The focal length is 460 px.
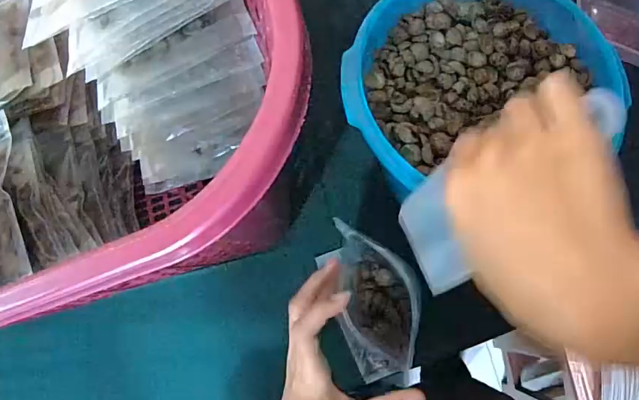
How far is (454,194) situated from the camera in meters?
0.170

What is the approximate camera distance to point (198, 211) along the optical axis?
0.541ft

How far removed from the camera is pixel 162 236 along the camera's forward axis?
0.549 feet

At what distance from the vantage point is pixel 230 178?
6.47 inches

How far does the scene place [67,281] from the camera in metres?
0.173

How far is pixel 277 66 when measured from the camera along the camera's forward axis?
6.79 inches

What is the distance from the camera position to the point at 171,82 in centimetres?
33.7

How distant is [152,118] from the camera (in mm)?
360
